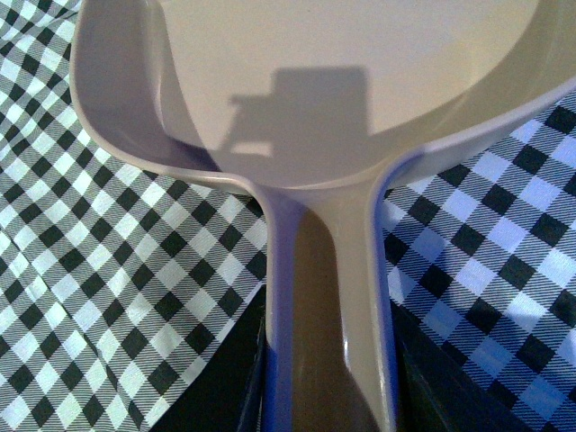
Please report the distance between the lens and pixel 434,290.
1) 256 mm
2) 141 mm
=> 2
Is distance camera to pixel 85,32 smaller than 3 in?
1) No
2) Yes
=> 1
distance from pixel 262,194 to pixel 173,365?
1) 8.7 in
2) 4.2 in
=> 2
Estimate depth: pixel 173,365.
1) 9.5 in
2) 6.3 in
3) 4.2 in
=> 2
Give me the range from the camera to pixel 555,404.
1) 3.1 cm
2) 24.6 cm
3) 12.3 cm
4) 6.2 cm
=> 3
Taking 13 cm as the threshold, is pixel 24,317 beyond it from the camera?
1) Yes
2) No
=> 1
